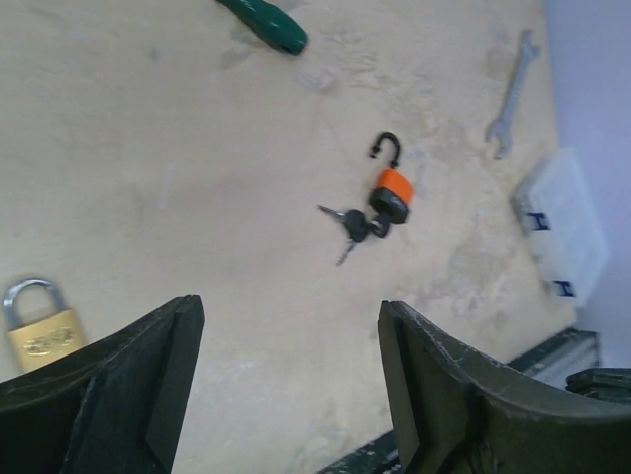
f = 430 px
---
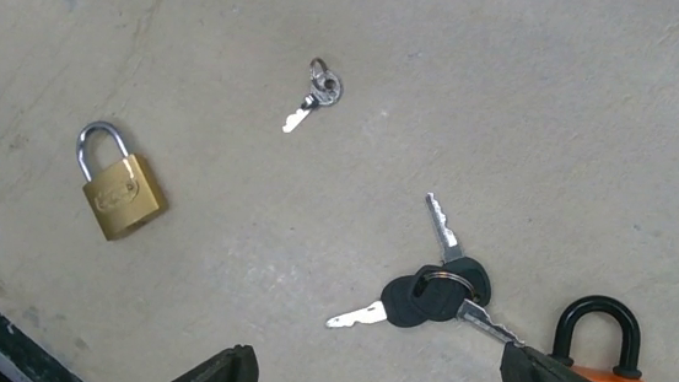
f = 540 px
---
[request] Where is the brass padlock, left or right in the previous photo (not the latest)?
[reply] left
